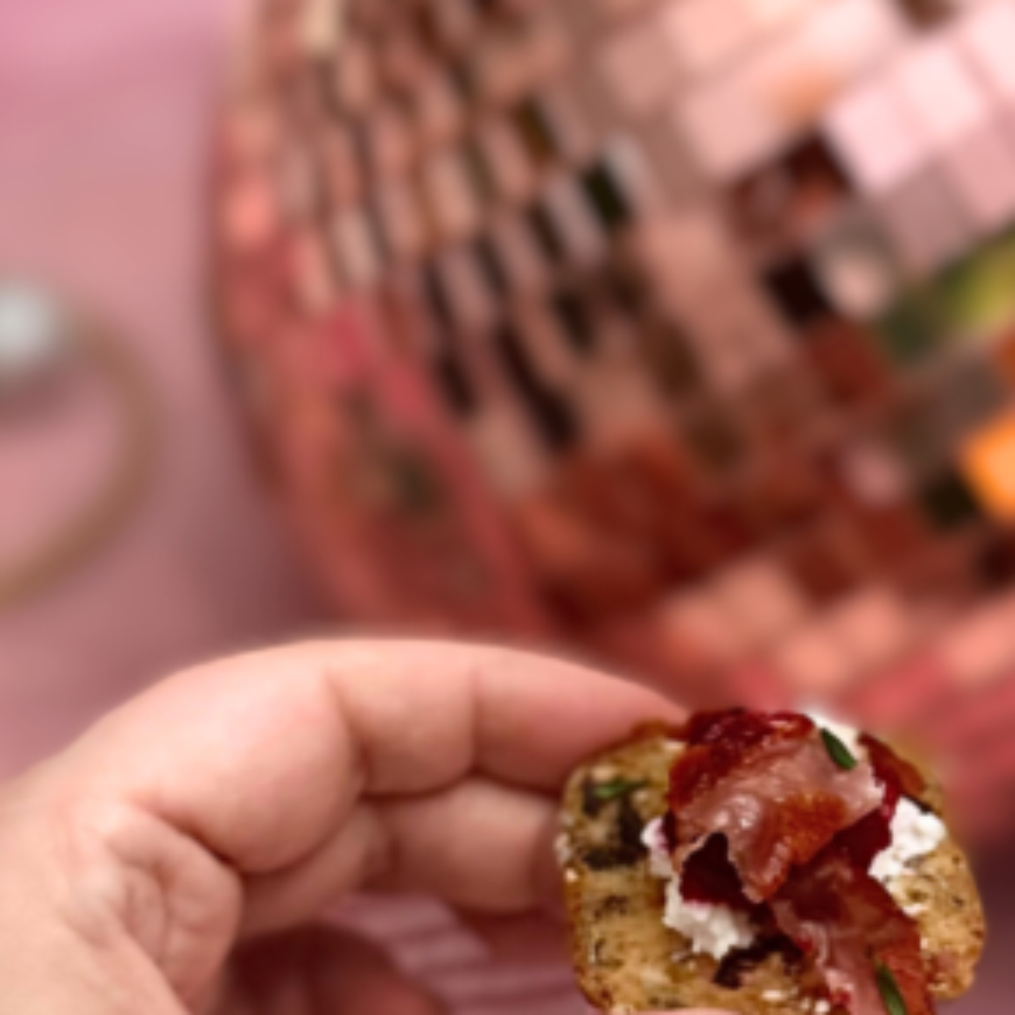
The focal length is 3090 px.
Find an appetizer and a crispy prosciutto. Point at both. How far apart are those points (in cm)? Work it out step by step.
Appetizer: at (768, 880), depth ≈ 34.9 cm
Crispy prosciutto: at (806, 855), depth ≈ 35.1 cm
Gap in the image plane ≈ 0.5 cm
Depth gap = 35.1 - 34.9 = 0.2 cm
Total distance = sqrt(gap in the image plane^2 + depth gap^2) = sqrt(0.5^2 + 0.2^2) = 0.5 cm
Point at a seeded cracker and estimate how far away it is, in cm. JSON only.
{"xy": [663, 953], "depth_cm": 36.0}
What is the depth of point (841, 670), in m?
0.453
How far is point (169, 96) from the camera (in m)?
0.668
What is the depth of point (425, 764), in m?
0.392
